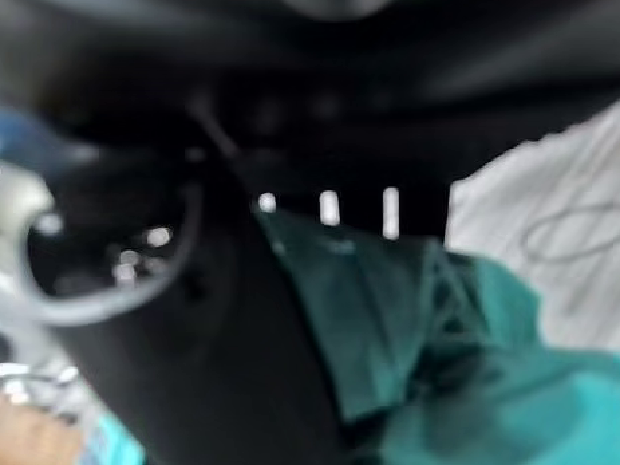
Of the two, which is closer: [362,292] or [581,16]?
[581,16]

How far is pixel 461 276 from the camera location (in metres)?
0.083

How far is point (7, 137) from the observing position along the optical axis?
0.194 ft

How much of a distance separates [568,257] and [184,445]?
97.8cm

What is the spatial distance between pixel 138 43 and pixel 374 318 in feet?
0.169

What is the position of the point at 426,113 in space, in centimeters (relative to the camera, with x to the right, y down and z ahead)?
(1.6, -1.6, 5.6)

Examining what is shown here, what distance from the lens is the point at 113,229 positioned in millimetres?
60

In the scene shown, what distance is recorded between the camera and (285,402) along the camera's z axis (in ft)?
0.204

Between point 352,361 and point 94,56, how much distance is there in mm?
55

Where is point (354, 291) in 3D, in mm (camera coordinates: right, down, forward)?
(8, 11, 71)

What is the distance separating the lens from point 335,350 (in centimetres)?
6.7

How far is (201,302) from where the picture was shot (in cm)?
5.6

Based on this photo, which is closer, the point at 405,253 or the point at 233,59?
the point at 233,59

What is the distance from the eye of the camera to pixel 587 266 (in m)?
0.794

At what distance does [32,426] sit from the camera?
50.20 inches

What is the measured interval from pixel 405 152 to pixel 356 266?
2.2cm

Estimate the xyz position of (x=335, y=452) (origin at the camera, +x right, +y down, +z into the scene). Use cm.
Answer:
(0.4, 3.8, 6.7)

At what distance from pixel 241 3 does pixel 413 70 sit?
0.83 inches

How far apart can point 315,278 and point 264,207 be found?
1.7 centimetres

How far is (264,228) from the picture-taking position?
65 mm
